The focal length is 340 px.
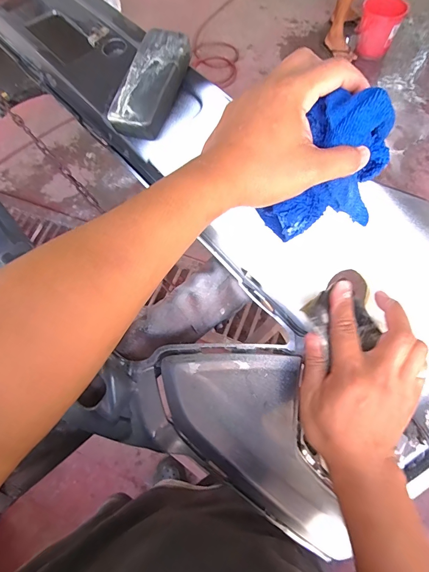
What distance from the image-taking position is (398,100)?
208.5cm

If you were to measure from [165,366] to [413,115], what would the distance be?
233.6 cm

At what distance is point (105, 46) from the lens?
379 mm

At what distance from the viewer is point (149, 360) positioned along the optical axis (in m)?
0.310

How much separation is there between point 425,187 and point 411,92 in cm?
89.0

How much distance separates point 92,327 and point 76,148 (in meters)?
1.957

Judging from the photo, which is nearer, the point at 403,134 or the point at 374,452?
the point at 374,452

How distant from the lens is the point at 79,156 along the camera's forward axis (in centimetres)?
184.5

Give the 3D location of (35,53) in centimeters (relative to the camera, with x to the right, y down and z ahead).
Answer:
(-21.1, -27.3, 39.4)

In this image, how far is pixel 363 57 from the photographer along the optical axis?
219.5 cm

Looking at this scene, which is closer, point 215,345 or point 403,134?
point 215,345

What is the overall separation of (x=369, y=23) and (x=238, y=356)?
2662mm

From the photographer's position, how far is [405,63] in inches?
86.93

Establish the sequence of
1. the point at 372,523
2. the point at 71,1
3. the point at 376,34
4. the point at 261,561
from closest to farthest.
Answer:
the point at 372,523, the point at 261,561, the point at 71,1, the point at 376,34

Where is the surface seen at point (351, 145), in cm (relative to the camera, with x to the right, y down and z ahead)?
(10.8, -11.1, 26.4)

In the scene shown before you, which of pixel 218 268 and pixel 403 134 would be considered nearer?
pixel 218 268

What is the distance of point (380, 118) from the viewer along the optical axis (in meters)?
0.253

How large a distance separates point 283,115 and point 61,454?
1.165 ft

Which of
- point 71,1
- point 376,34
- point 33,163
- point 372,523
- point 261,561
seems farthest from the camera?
point 376,34

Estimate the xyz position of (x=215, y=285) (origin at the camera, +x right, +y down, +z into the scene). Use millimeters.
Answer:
(2, 0, 349)

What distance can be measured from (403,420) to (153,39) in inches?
17.16

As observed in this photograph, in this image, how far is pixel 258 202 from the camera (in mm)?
267

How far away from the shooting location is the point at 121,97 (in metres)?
0.317
